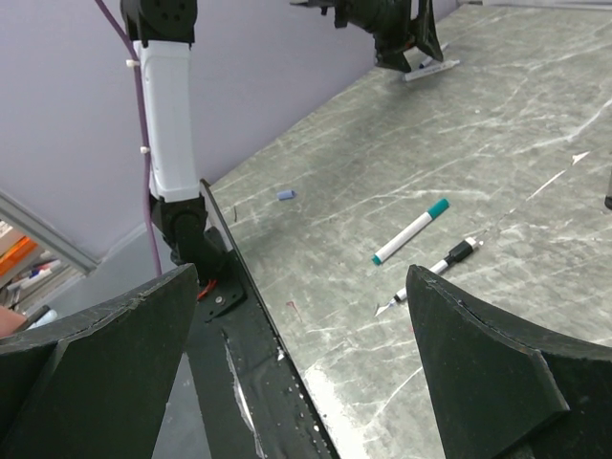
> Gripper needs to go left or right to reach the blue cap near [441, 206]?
right
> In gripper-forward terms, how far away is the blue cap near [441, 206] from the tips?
approximately 24.9 centimeters
